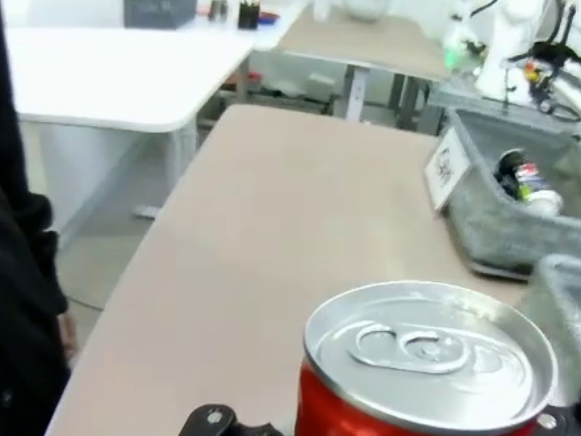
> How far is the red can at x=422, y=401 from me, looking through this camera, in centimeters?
~8.1 cm
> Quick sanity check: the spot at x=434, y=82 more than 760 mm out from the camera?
Yep
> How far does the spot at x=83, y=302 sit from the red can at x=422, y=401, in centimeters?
~169.2 cm
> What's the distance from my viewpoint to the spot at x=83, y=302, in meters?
~1.570 m
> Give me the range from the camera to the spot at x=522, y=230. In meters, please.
~0.429 m
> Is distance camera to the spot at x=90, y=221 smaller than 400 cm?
Yep
